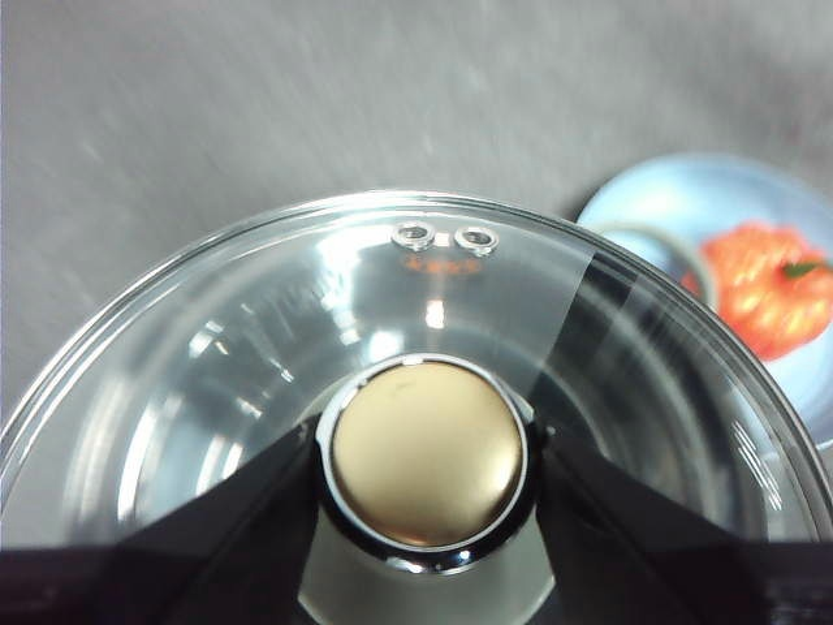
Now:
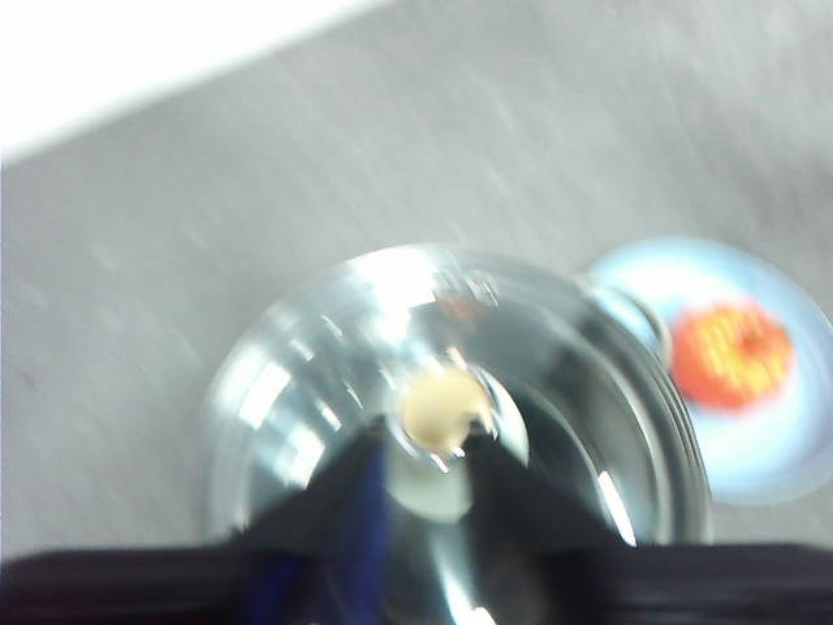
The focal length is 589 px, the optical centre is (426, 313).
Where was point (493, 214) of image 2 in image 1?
[474, 122]
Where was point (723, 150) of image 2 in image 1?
[741, 43]
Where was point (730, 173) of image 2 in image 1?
[751, 71]
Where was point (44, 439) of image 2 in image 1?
out of view
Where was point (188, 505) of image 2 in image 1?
hidden
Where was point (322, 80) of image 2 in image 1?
out of view
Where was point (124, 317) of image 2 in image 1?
[22, 257]
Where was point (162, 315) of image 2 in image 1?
[69, 254]
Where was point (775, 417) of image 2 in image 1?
[804, 360]
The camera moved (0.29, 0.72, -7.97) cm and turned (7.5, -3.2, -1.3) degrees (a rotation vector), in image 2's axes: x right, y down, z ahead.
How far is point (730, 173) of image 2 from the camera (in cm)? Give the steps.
Match in image 1: (751, 71)
Lens distortion: small
With the camera's turn undone = (751, 71) rotated by (-7.5, 3.2, 1.3) degrees = (784, 158)
Shift in x = 784 - 730 = 54 px
Pixels from centre = 784 - 426 = 358 px
Depth = (focal length * move right - pixels from centre * move ahead) / shift = (589 * 0.29 - 358 * (-7.97)) / 54 = (170.81 - (-2853.26)) / 54 = 3024.07 / 54 = 56.0 cm
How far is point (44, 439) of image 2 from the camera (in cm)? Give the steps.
Match in image 1: out of view, so can't triangulate
Depth by eye: about 44.0 cm
